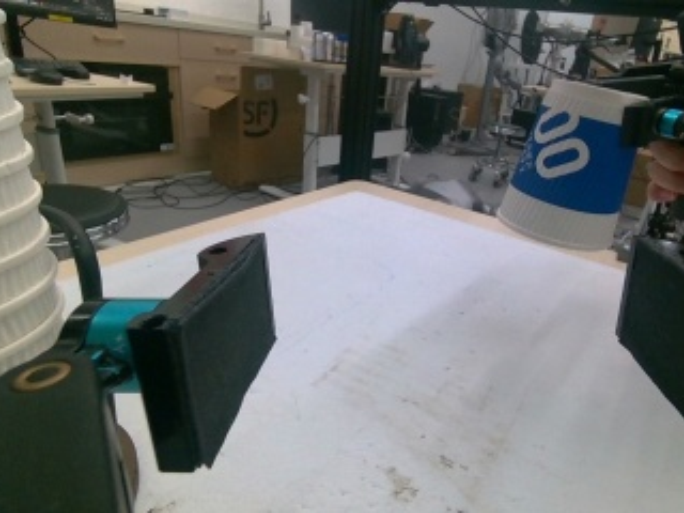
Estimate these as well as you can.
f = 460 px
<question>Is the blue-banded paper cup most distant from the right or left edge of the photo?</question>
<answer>Left</answer>
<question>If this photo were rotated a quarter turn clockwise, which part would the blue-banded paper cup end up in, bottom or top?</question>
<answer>Bottom</answer>
